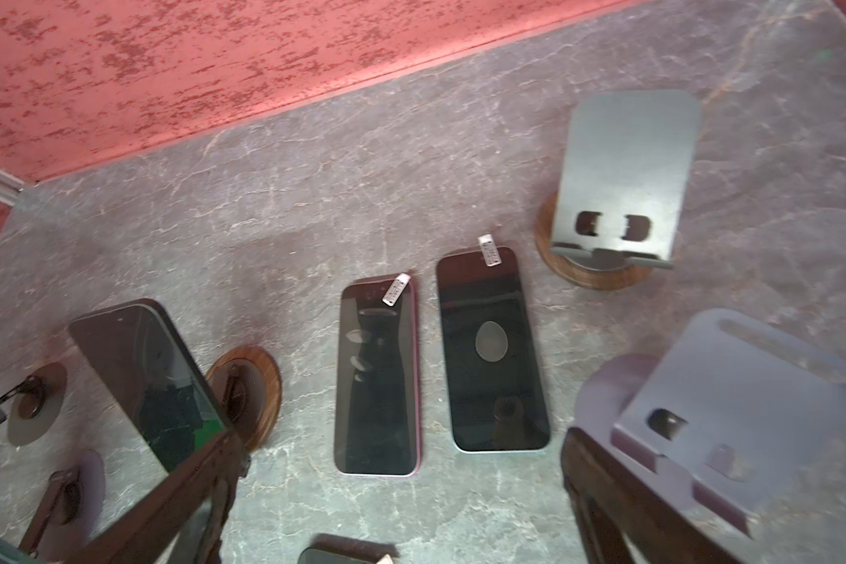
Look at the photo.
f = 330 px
The phone near <378, 350> is on the left or the right of the end effector? left
Distance between end-effector fingertips and the wooden disc near <620, 279>? about 24 cm
How far should the end effector advance along its axis to be level with the phone near <378, 350>? about 16 cm
